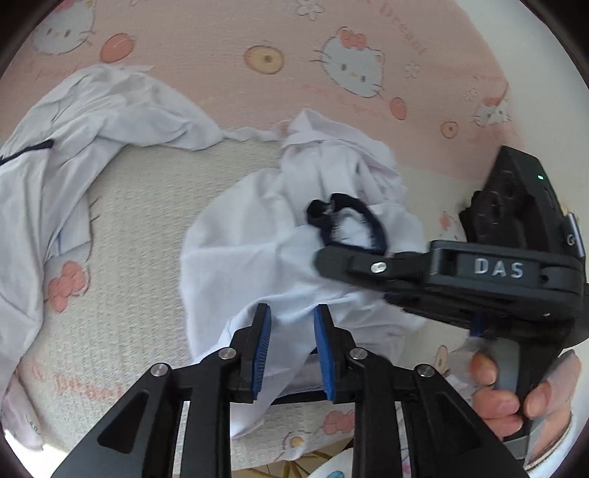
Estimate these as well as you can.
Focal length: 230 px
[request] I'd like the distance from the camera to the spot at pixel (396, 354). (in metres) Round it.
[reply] 0.21 m
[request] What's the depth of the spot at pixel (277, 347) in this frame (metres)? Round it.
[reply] 0.13 m
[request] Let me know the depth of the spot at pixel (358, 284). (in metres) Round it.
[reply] 0.11 m
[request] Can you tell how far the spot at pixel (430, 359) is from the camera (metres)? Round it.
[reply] 0.25 m
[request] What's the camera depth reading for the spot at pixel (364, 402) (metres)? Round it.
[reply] 0.05 m
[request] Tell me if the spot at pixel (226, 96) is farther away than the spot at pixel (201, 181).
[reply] yes
